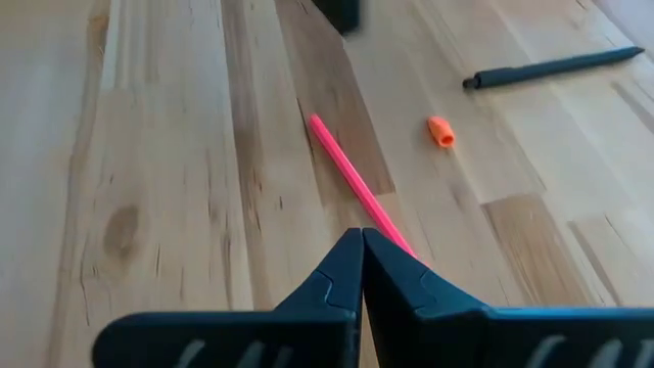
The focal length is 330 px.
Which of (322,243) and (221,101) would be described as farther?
(221,101)

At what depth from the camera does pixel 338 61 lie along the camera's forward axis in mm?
243

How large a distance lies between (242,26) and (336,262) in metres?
0.24

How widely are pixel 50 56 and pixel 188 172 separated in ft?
0.51

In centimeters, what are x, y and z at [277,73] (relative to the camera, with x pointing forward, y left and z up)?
(23.6, 4.0, 7.9)

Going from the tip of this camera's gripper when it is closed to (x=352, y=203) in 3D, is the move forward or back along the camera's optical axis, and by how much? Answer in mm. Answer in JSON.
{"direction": "forward", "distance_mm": 79}

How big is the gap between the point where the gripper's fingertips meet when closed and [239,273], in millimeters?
87

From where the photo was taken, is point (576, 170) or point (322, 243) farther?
point (576, 170)

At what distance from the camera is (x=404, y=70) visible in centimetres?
24.0

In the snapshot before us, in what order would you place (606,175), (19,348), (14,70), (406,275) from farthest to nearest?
(14,70) > (606,175) > (19,348) > (406,275)

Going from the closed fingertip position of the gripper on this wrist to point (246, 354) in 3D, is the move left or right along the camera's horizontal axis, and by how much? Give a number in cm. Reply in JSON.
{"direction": "left", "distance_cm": 2.0}

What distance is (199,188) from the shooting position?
0.626 ft

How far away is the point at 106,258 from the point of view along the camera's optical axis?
6.69 inches

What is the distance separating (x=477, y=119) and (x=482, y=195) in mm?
57

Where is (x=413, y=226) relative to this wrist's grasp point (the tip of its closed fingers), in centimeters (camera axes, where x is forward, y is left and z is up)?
(7.3, -3.3, -0.5)

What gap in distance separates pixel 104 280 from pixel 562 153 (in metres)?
0.27

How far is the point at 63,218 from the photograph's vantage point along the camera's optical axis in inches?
7.09

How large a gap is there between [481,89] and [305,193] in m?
0.15

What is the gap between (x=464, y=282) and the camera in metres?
0.17

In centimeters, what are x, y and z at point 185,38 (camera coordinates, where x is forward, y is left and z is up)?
(25.2, 11.3, 11.2)

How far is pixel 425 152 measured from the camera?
0.674 feet

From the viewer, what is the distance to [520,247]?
0.18 metres

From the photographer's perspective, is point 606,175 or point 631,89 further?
point 631,89

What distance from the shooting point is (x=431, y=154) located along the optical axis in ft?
0.67

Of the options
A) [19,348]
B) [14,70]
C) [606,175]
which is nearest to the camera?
[19,348]

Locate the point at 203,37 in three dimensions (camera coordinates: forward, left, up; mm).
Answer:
(253, 100, 113)

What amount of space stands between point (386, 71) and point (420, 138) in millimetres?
62
